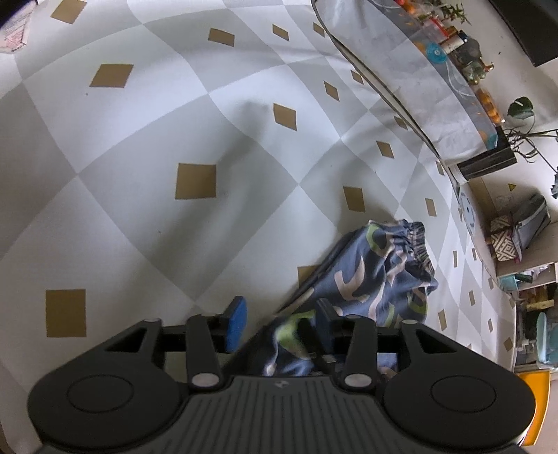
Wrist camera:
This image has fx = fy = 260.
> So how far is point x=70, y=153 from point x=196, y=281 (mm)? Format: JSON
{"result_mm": 180}
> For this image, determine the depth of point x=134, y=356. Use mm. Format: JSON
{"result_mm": 62}
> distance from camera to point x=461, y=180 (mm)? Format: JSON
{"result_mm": 1345}
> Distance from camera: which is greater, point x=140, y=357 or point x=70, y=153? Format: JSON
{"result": "point x=70, y=153"}
